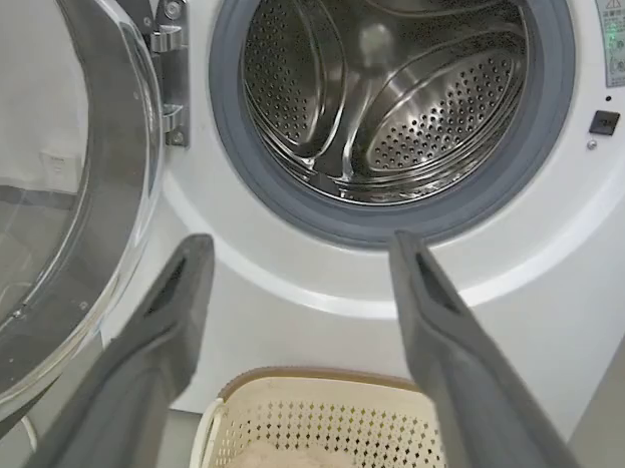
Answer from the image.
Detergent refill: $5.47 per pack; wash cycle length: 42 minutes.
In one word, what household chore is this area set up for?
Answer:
Laundry
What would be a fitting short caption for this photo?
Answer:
Gripper facing an open front loader
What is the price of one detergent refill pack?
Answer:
$5.47 per pack
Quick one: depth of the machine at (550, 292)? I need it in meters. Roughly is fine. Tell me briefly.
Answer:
Seen from the camera, the machine at (550, 292) lies at a depth of 0.51m.
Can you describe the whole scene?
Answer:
A white front-loading washing machine stands with its round door swung open to the left, showing an empty-looking metal drum with a grey rim. Below it is a cream basket with small holes and something pale inside. Two dark, blurry gripper fingers reach in from the bottom of the view.
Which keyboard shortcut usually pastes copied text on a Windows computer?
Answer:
Ctrl+V
